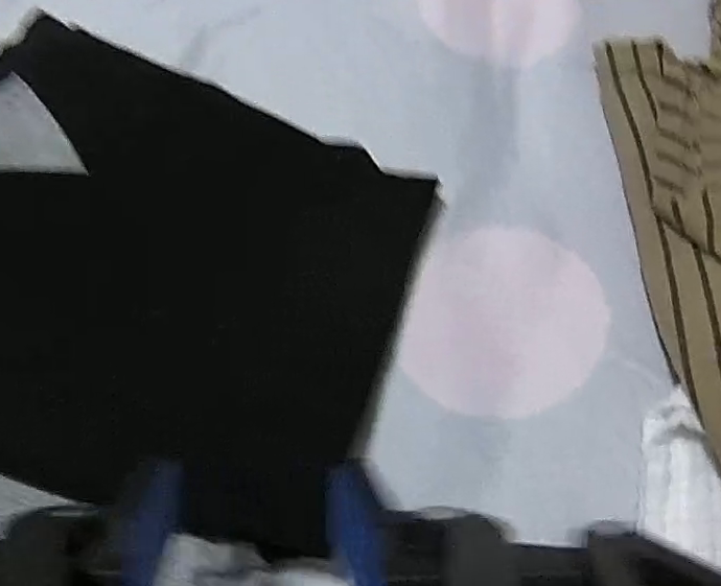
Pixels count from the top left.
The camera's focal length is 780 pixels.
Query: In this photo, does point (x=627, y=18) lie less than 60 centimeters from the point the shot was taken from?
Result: yes
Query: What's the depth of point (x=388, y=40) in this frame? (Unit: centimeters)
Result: 31.7 centimeters
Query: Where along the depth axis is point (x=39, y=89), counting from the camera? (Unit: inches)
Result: 11.4 inches
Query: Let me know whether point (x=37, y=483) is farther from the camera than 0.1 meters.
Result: yes
